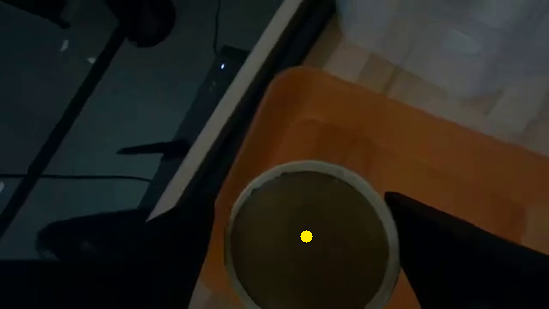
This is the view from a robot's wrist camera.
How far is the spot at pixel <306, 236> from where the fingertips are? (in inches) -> 0.7
